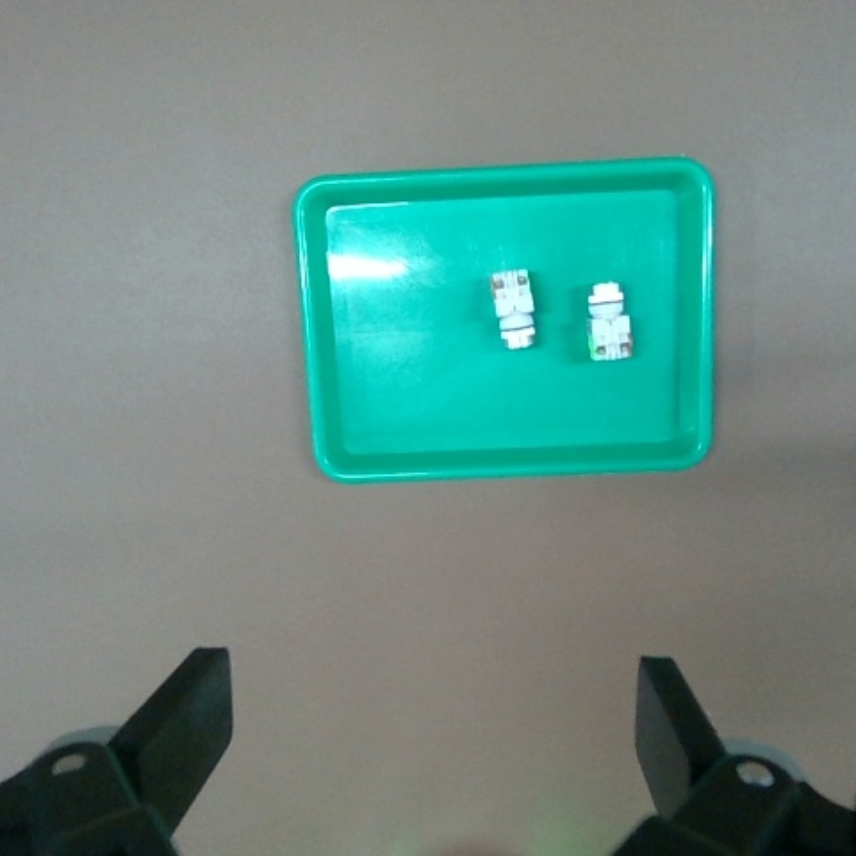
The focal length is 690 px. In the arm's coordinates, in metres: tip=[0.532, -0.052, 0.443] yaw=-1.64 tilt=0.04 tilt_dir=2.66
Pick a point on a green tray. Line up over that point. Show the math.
Green tray: at (509, 460)
Spot straight below the gripper: (476, 440)
Gap right in the picture ≈ 0.029 m
Gap up in the picture ≈ -0.017 m
Picture right, in the arm's axes = (cos(yaw), sin(yaw)) = (cos(-1.64), sin(-1.64)) = (-0.069, -0.998)
Picture up, in the arm's axes = (-sin(yaw), cos(yaw)) = (0.998, -0.069)
Move = gap right × picture right + gap up × picture up = 0.029 × (-0.069, -0.998) + (-0.017) × (0.998, -0.069) = (-0.019, -0.028) m
New position = tip + move = (0.532, -0.052) + (-0.019, -0.028) = (0.513, -0.080) m
Distance to move = √((-0.019)² + (-0.028)²) = 0.034 m
Already lined up (within 0.02 m)? 0.034 ≥ 0.02, so no
